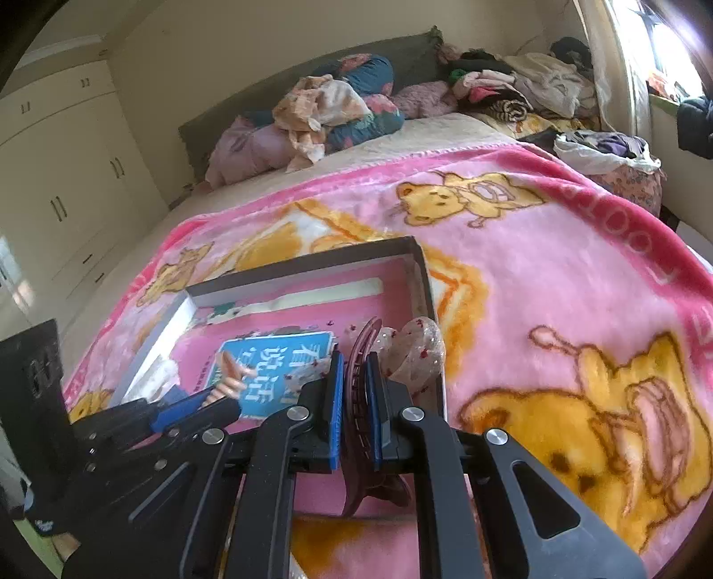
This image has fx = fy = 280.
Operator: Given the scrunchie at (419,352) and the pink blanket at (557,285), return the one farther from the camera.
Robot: That's the pink blanket.
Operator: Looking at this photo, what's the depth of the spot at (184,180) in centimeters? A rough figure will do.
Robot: That's 214cm.
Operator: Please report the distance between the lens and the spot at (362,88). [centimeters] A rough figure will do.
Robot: Estimated at 95cm.
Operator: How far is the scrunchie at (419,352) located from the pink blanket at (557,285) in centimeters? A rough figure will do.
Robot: Looks like 16cm.
